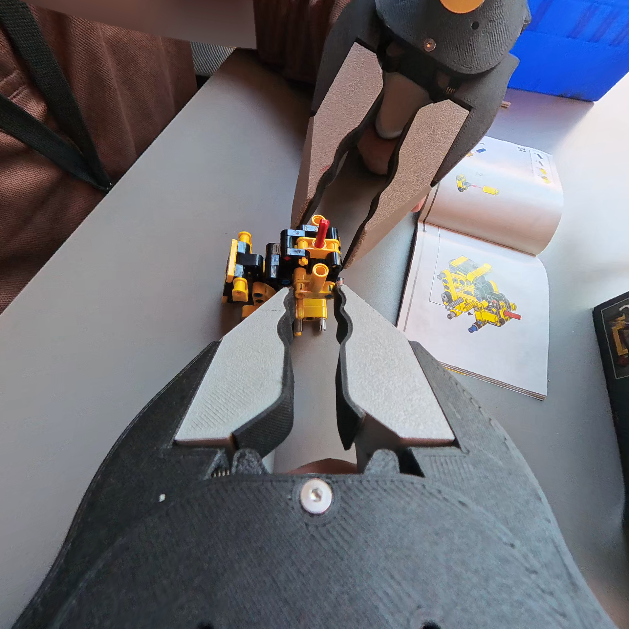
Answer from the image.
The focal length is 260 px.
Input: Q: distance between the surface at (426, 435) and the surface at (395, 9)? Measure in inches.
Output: 7.6 in
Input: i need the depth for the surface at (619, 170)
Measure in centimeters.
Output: 27.9 cm
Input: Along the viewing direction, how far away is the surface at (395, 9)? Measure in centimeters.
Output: 13.1 cm
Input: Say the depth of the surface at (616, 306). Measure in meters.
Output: 0.184 m
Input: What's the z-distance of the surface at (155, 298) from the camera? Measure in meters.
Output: 0.175 m
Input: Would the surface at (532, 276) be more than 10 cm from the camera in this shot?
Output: Yes
